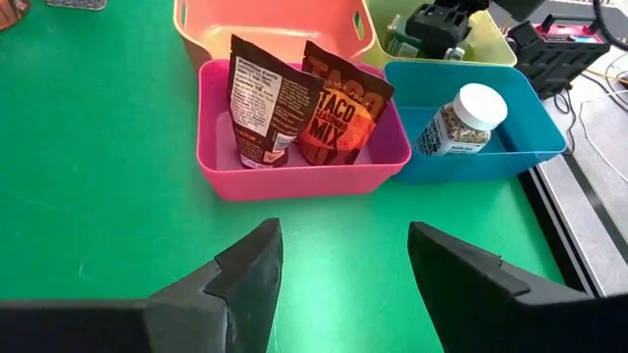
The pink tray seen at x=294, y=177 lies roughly 0.166 metres from the fingertips.
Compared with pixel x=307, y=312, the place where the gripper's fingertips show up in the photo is higher.
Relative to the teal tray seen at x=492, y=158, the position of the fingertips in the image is lower.
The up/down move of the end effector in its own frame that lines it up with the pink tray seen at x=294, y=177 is 0.039 metres down.
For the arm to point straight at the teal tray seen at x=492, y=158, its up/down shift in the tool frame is 0.036 metres down.
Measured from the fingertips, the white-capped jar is 0.214 metres away.
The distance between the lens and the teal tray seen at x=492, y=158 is 0.316 metres.
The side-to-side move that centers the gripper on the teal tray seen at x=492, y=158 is 0.161 metres to the right.
